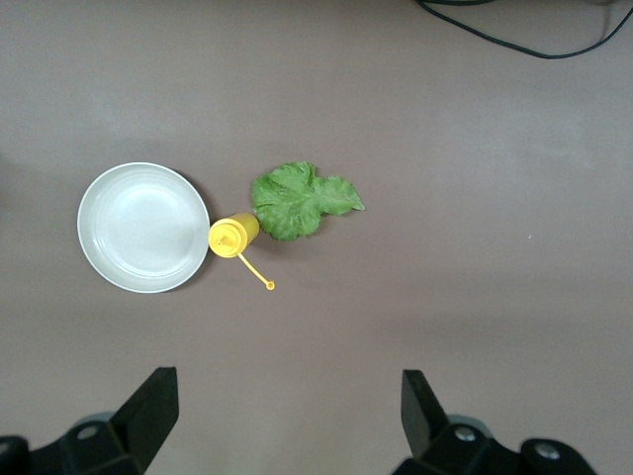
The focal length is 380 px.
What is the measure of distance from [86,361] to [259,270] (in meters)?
0.328

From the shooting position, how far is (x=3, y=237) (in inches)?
23.43

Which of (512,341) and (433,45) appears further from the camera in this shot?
(512,341)

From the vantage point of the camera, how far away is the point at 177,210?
0.590 meters

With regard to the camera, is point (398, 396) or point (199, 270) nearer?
point (199, 270)

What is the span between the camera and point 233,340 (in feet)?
2.063

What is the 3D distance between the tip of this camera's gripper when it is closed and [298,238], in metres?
0.448

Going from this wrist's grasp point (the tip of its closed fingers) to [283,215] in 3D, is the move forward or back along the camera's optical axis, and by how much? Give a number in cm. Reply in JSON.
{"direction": "forward", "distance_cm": 42.8}

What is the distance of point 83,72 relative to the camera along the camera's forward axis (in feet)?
1.841

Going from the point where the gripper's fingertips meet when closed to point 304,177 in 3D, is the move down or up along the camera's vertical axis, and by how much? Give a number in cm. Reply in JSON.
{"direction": "up", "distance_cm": 15.2}

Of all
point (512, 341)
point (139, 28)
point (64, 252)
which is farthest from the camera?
point (512, 341)

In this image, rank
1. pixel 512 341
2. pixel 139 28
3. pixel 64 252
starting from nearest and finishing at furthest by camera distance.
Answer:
1. pixel 139 28
2. pixel 64 252
3. pixel 512 341

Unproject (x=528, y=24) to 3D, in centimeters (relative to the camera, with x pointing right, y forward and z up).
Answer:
(31.4, 56.7, 32.2)

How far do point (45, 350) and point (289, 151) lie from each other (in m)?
0.516

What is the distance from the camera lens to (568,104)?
1.921 feet

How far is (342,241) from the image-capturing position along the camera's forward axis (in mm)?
610

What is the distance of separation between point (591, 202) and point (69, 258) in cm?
83.9

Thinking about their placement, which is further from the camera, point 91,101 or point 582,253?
point 582,253

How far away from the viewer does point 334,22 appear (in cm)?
56.0

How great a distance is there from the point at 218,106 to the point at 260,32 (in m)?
0.125

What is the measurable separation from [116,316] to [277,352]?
0.269 m

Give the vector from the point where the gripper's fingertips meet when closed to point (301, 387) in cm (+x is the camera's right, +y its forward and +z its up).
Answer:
(-1.9, 48.0, -19.0)

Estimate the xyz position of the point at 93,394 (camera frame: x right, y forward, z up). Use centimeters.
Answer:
(-37.9, 63.7, -26.1)

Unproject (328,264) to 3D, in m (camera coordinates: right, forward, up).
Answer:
(0.016, 0.614, -0.041)

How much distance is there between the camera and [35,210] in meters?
0.590

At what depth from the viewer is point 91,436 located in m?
0.103

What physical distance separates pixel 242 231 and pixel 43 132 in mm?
375
